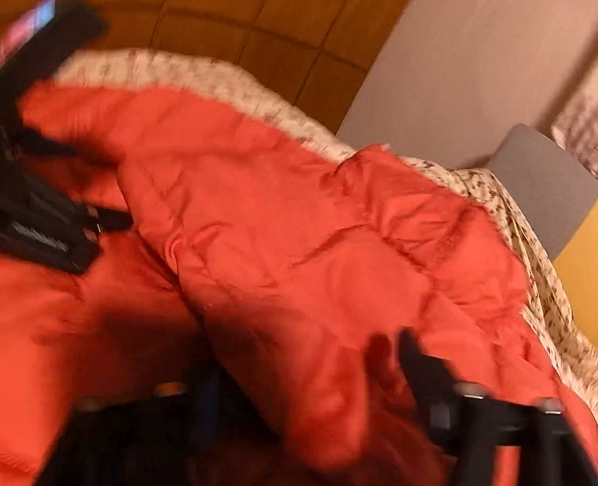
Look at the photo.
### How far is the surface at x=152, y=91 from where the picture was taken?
26.8 centimeters

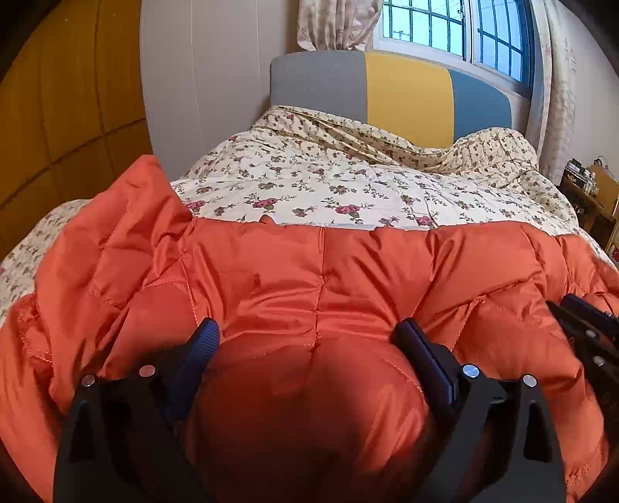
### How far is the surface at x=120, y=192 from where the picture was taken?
10.3 centimeters

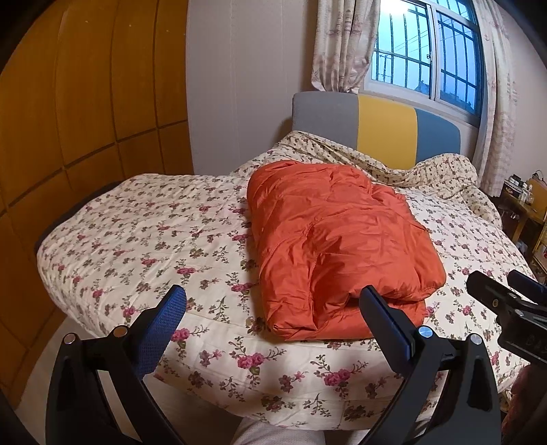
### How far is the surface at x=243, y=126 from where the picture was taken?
150.7 centimeters

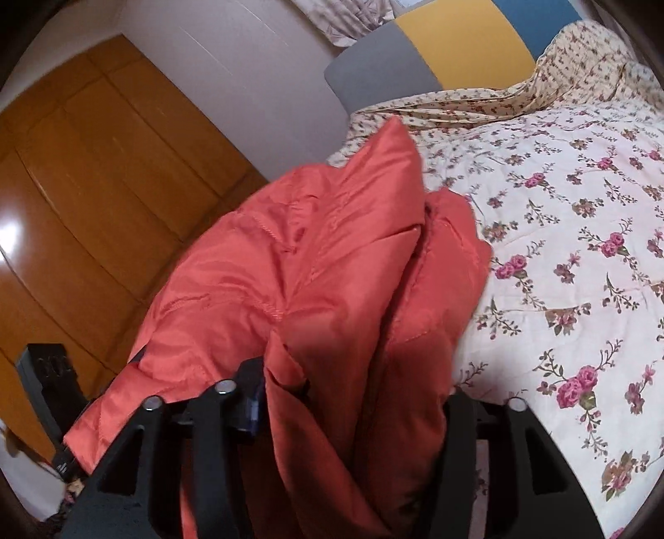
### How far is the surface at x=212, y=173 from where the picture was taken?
140.4 centimeters

